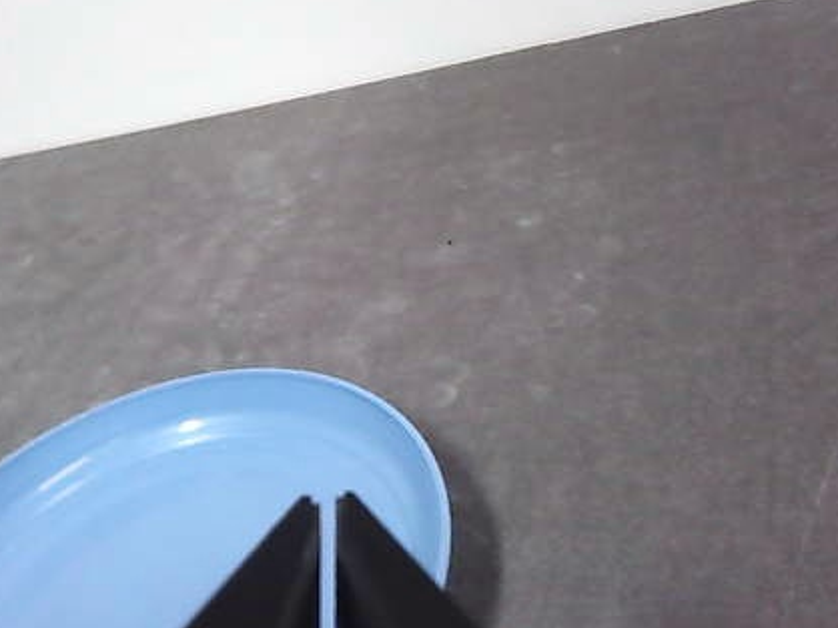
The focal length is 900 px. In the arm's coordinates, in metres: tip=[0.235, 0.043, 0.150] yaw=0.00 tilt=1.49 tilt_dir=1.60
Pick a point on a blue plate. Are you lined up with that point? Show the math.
Blue plate: at (73, 560)
Where the gripper would land if lowered vertically: below the picture
Gap right in the picture: about -0.131 m
Gap up in the picture: about 0.154 m
Picture right, in the arm's axes = (cos(yaw), sin(yaw)) = (cos(0.00), sin(0.00)) = (1.000, 0.000)
Picture up, in the arm's axes = (-sin(yaw), cos(yaw)) = (0.000, 1.000)
Move = gap right * picture right + gap up * picture up = -0.131 * (1.000, 0.000) + 0.154 * (0.000, 1.000) = (-0.131, 0.154) m
Target = tip + move = (0.235, 0.043) + (-0.131, 0.154) = (0.104, 0.197) m
Distance to move = sqrt((-0.131)^2 + 0.154^2) = 0.202 m
Lined up (within 0.02 m)? 0.202 >= 0.02, so no
